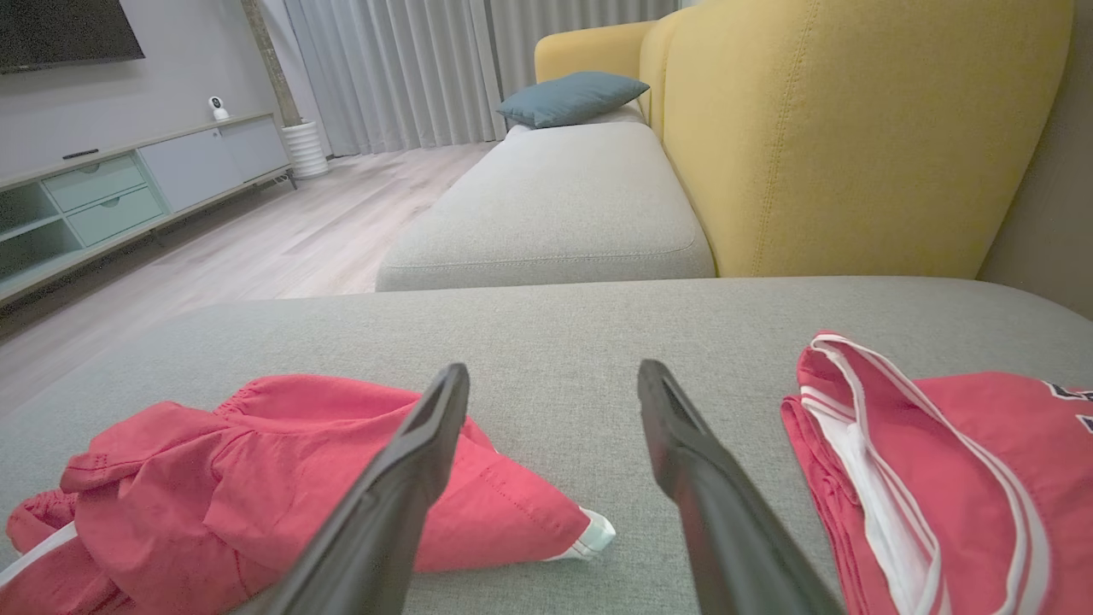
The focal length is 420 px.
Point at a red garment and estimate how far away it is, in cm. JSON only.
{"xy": [207, 489], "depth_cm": 22.0}
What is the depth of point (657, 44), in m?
1.48
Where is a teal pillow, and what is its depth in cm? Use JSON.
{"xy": [570, 99], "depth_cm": 153.4}
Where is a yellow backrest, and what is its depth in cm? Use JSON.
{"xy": [856, 108], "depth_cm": 42.6}
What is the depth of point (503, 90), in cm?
336.8
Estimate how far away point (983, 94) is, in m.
0.40
